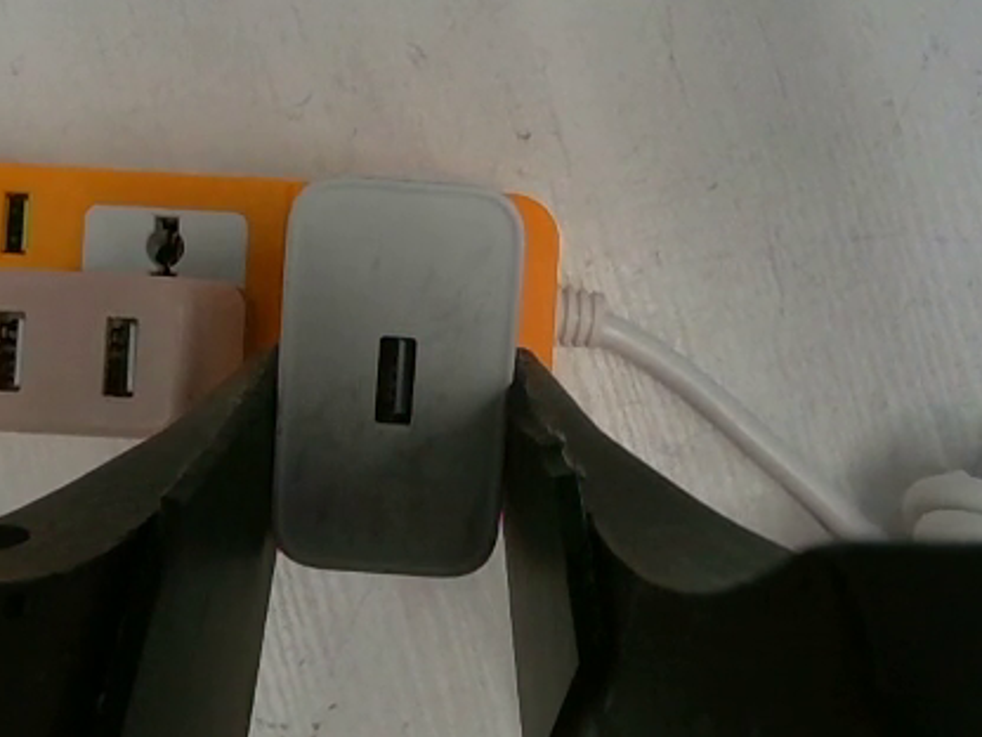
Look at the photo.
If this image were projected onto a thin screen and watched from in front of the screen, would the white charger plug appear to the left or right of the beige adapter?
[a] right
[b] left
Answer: a
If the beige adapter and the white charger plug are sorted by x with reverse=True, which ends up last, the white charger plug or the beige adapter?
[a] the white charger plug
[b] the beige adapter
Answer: b
